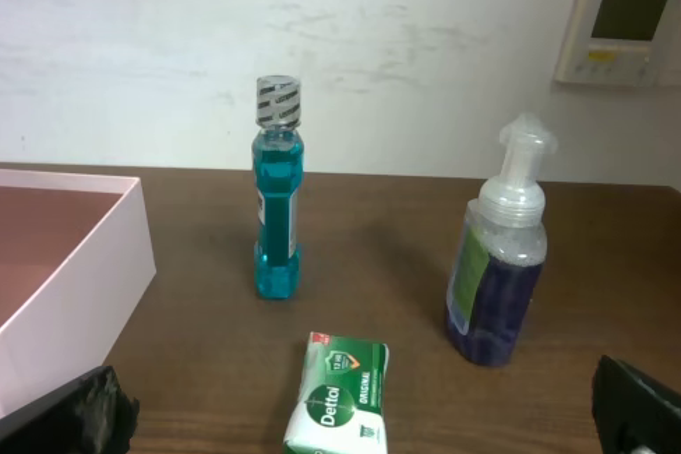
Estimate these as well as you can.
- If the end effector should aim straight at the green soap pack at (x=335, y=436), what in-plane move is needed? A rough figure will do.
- 3 mm left, 133 mm down
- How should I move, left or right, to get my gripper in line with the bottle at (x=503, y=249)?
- right
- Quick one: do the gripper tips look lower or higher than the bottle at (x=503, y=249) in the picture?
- lower
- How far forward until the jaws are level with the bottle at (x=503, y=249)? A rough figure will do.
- 190 mm
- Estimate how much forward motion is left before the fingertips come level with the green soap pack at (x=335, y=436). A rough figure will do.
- 102 mm
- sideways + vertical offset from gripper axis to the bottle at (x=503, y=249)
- 105 mm right, 66 mm down
